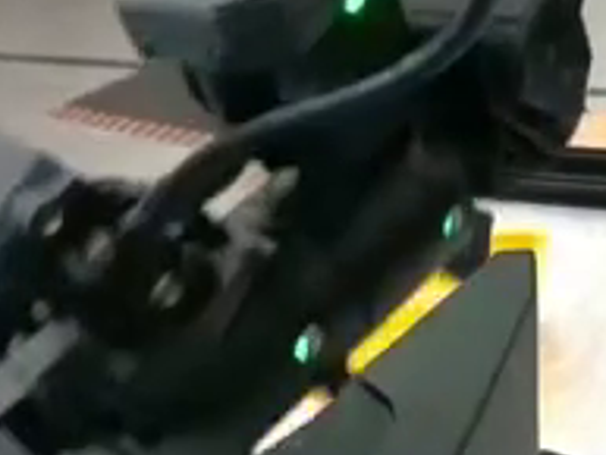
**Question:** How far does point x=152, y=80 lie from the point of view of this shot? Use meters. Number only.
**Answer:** 3.84

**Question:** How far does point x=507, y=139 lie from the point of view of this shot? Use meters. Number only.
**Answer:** 0.33

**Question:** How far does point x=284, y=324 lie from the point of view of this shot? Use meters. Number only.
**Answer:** 0.29

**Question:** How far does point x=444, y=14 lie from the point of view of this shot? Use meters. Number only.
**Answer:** 0.33

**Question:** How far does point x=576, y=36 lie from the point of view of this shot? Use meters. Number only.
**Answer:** 0.36

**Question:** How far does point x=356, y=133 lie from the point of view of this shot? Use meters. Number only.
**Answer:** 0.30

